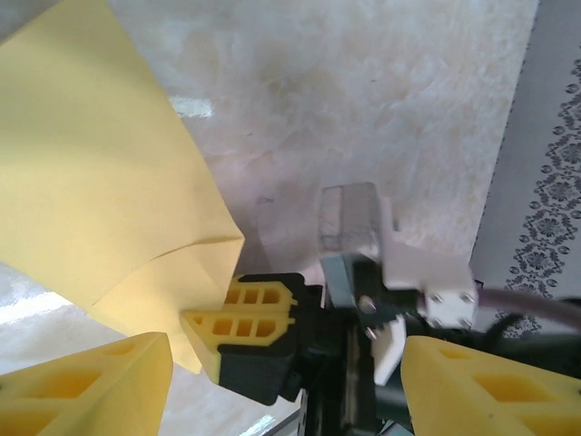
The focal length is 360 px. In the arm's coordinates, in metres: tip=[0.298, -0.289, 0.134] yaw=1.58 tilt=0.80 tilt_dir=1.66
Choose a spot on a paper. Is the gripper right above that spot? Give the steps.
Paper: pixel (115, 218)
Spot straight below the gripper: (114, 226)
Gap right in the picture ≈ 0.001 m
Gap up in the picture ≈ 0.003 m
Picture right, in the arm's axes = (cos(yaw), sin(yaw)) = (cos(1.58), sin(1.58)) = (-0.009, 1.000)
Picture up, in the arm's axes = (-sin(yaw), cos(yaw)) = (-1.000, -0.009)
Move = gap right * picture right + gap up * picture up = 0.001 * (-0.009, 1.000) + 0.003 * (-1.000, -0.009) = (-0.003, 0.001) m
Goal = tip + move = (0.298, -0.289) + (-0.003, 0.001) = (0.295, -0.288) m
Length of the move = sqrt((-0.003)^2 + 0.001^2) = 0.003 m
Lined up (within 0.02 m)? 0.003 < 0.02, so yes
